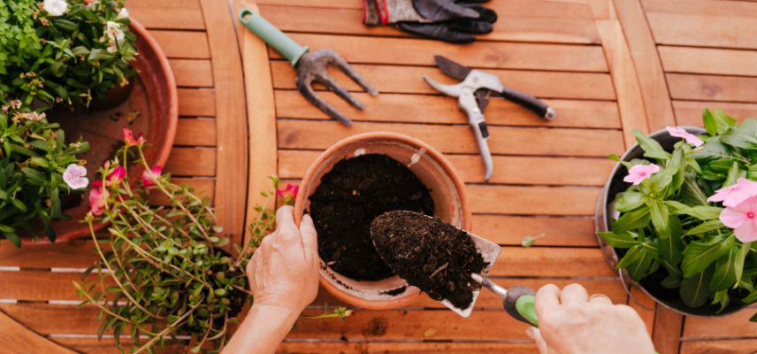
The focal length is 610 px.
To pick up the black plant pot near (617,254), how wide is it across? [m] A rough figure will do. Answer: 0.23 m.
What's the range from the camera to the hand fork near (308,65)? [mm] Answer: 915 mm.
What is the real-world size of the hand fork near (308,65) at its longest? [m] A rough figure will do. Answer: 0.23 m.
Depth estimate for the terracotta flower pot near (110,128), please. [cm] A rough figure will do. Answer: 88 cm.
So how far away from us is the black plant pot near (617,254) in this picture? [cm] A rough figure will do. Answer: 84 cm.
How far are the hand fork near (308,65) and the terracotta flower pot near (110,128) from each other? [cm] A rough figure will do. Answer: 30 cm.
